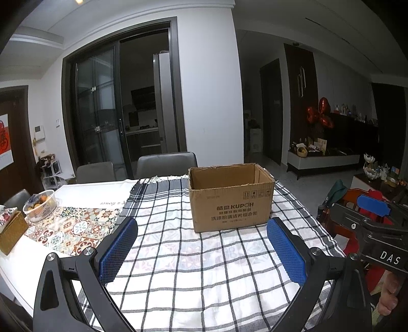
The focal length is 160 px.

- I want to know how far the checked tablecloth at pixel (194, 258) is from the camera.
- Around 36 cm.
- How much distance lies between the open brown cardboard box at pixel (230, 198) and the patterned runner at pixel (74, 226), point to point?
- Around 62 cm.
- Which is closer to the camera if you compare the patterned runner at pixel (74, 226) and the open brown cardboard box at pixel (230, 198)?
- The open brown cardboard box.
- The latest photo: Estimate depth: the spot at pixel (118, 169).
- Around 173 cm.
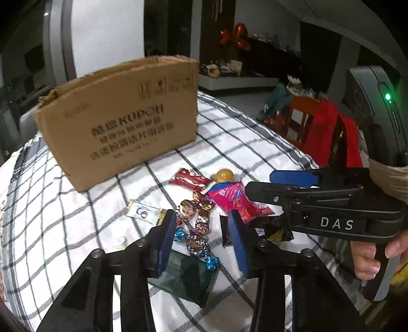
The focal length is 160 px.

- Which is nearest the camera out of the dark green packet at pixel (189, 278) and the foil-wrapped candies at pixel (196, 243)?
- The dark green packet.
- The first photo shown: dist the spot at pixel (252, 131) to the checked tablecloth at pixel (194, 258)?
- Around 351 cm.
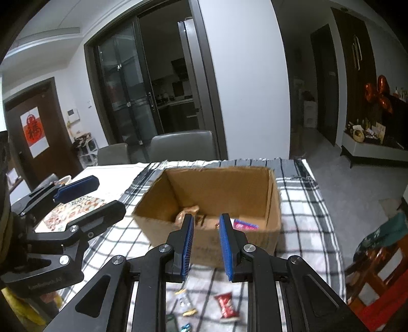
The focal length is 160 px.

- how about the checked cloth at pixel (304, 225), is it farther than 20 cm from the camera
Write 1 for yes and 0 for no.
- 1
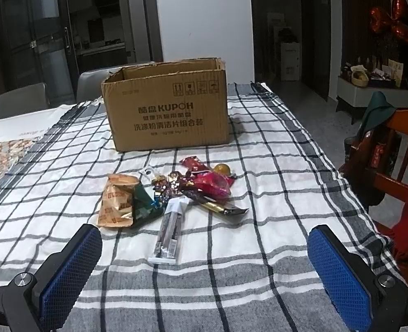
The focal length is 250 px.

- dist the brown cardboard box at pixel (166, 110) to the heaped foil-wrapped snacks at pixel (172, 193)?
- Around 17 cm.
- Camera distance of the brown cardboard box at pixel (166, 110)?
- Around 45 cm.
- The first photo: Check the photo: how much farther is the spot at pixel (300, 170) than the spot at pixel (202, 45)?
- Around 107 cm.
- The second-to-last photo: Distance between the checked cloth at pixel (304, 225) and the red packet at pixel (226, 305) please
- Around 25 cm.
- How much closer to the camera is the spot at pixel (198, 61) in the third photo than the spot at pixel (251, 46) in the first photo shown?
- 124 cm.
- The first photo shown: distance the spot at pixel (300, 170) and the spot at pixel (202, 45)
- Around 228 cm.
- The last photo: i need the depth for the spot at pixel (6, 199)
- Around 39 cm.
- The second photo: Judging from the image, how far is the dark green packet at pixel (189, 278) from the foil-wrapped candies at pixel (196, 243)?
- Around 4 cm.
